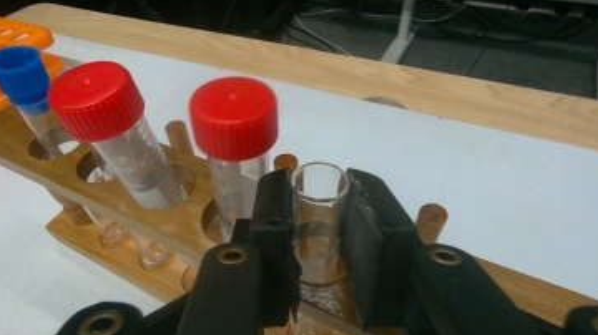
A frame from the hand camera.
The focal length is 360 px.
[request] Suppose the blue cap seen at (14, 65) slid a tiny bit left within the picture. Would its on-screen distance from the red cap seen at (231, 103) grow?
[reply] yes
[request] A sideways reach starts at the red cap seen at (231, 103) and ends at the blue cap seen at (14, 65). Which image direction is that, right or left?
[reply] left
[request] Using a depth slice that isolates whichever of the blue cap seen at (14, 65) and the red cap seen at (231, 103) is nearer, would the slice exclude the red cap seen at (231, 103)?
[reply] no
